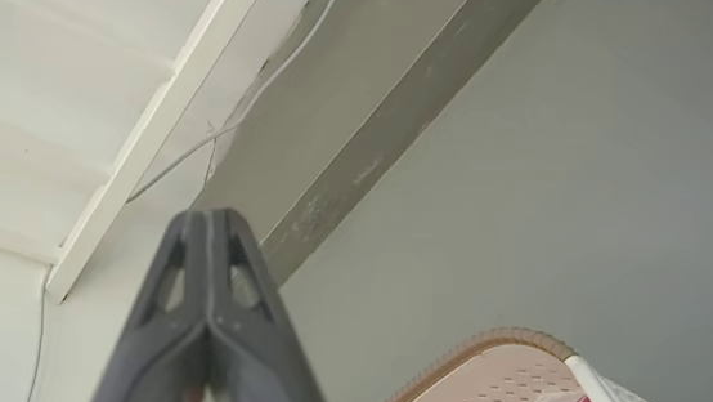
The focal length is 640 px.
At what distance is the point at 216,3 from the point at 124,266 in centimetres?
53.8

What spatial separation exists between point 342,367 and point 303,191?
0.726 ft

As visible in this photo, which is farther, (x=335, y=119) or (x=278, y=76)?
(x=278, y=76)

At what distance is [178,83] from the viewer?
0.807 metres

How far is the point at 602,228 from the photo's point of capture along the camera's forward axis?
1.960 feet

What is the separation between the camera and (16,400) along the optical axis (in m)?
0.948

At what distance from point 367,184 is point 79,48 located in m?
0.527

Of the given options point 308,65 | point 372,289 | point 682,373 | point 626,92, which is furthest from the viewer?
point 308,65

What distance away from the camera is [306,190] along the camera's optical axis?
32.22 inches

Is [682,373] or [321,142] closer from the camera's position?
[682,373]

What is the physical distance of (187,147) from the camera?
1.080 metres

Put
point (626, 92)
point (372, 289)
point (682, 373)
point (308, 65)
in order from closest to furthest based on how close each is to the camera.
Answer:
point (682, 373), point (626, 92), point (372, 289), point (308, 65)

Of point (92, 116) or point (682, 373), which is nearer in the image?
point (682, 373)

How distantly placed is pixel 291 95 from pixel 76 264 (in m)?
0.443

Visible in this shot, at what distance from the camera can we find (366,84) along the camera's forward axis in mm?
796

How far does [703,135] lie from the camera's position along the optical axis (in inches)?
22.21

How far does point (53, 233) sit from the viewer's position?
0.987 meters

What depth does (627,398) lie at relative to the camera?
439 millimetres

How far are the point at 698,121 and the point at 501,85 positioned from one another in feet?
0.686

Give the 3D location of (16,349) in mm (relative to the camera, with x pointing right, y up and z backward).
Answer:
(-552, -251, -949)

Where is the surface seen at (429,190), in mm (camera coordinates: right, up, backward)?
(79, 13, -766)

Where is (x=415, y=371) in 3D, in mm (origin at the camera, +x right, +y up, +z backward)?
(56, -175, -691)

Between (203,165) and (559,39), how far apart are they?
634mm
